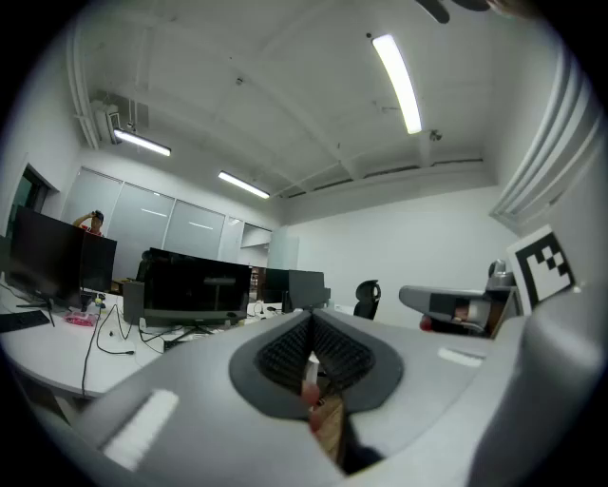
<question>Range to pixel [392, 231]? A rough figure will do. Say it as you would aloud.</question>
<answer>Two hundred twenty-six centimetres</answer>
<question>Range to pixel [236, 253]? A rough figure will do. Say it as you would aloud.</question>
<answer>Three hundred twenty-two centimetres</answer>
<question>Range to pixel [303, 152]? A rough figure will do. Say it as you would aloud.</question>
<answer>Two hundred seventy-one centimetres</answer>
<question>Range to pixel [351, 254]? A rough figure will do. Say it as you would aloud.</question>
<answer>Two hundred sixty-seven centimetres</answer>
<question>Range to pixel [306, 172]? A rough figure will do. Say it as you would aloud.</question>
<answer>Three hundred thirty-three centimetres</answer>
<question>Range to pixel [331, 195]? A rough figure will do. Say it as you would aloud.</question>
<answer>Three hundred thirty-seven centimetres</answer>
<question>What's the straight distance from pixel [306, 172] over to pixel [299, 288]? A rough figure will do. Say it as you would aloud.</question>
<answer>Two hundred ninety-seven centimetres</answer>
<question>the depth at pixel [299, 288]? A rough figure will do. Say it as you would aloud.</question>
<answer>One hundred twenty-eight centimetres</answer>
